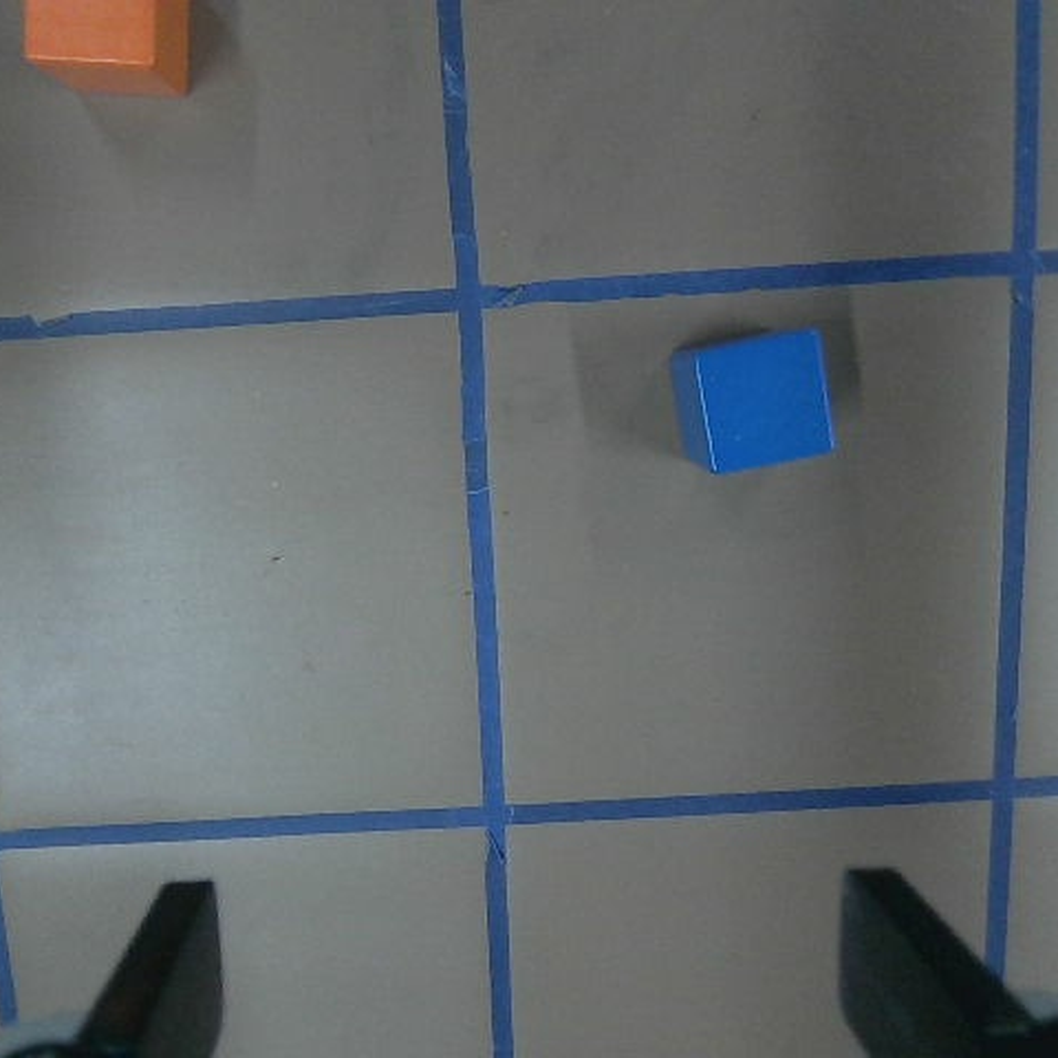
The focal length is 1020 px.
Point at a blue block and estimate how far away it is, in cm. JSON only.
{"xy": [754, 397], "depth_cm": 40.0}
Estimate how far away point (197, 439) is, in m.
0.456
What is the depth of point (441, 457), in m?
0.456
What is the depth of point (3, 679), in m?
0.477
